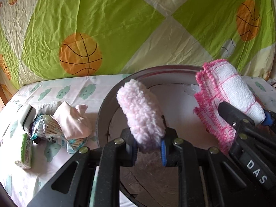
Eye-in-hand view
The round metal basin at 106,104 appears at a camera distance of 153 mm.
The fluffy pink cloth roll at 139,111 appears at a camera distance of 87 mm.
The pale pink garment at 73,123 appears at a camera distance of 143 mm.
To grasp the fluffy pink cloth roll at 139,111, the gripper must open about 29 mm.
